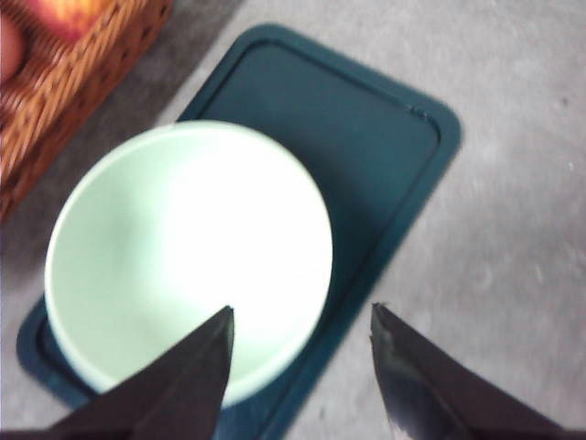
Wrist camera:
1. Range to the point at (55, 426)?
The point at (55, 426) appears at a camera distance of 6.8 cm.
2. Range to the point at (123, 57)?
The point at (123, 57) appears at a camera distance of 25.6 cm.
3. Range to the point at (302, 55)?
The point at (302, 55) appears at a camera distance of 27.1 cm.
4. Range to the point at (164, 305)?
The point at (164, 305) appears at a camera distance of 22.3 cm.
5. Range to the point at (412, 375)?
The point at (412, 375) appears at a camera distance of 8.7 cm.
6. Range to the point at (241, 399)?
The point at (241, 399) appears at a camera distance of 22.3 cm.
